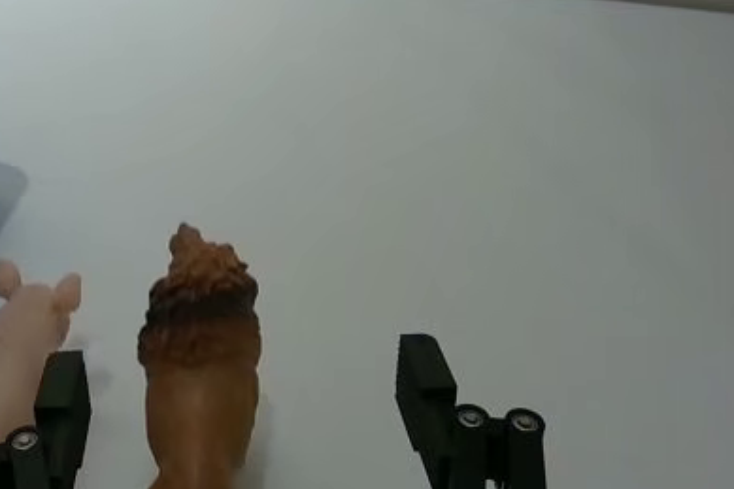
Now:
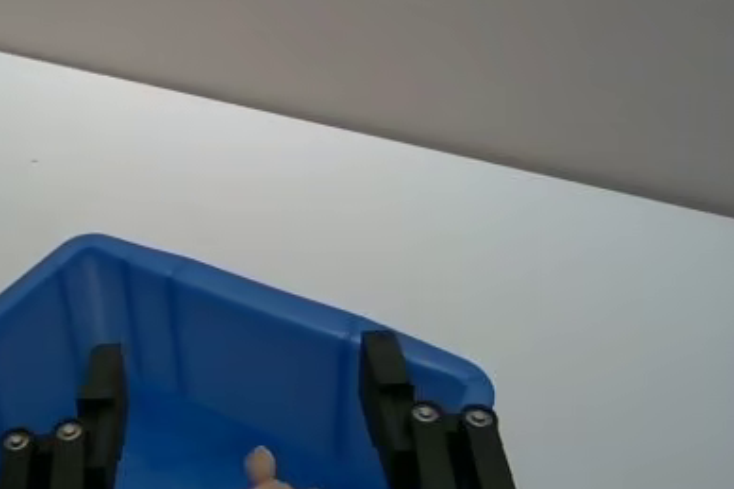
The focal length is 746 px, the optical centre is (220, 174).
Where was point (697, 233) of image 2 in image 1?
out of view
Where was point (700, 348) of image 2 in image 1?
[222, 49]
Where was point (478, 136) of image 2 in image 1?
out of view
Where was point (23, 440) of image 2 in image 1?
on the gripper
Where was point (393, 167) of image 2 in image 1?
out of view
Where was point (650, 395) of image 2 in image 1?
[177, 84]
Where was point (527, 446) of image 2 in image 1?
[71, 131]
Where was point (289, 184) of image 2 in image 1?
out of view
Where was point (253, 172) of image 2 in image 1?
out of view
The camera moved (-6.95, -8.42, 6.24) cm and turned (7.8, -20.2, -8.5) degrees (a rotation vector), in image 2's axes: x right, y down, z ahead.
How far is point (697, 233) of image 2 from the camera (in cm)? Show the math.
Match in image 1: out of view, so can't triangulate
Depth by eye ≈ 41.9 cm
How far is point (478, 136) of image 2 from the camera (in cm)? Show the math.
Match in image 1: out of view, so can't triangulate
Depth by eye ≈ 50.4 cm
